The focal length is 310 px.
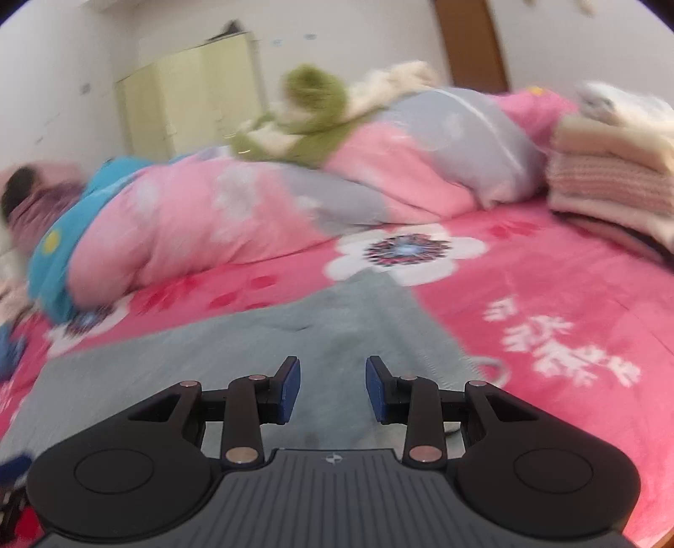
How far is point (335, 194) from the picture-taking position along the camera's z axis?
0.52 m

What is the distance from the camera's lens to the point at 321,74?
1.421 ft

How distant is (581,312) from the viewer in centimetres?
22.7

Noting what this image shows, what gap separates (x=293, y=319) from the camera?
28.8cm

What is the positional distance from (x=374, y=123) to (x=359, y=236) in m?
0.20

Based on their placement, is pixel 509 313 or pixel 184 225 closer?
pixel 509 313

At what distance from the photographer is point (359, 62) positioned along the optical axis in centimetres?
210.4

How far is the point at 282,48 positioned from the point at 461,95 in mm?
2292

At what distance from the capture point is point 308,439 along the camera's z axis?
0.16 metres

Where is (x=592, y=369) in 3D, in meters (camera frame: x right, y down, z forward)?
(0.190, 0.059, 0.168)

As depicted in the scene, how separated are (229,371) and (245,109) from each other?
216.9cm

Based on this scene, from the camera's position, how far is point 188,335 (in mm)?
291

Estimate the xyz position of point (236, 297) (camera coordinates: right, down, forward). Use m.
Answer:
(-0.143, 0.013, 0.446)

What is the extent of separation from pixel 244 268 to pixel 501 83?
208.8cm

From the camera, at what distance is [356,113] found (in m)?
0.49

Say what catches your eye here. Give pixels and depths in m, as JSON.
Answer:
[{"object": "grey garment", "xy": [236, 349], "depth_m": 0.269}]

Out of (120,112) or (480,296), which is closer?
(480,296)

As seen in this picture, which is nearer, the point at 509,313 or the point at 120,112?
the point at 509,313
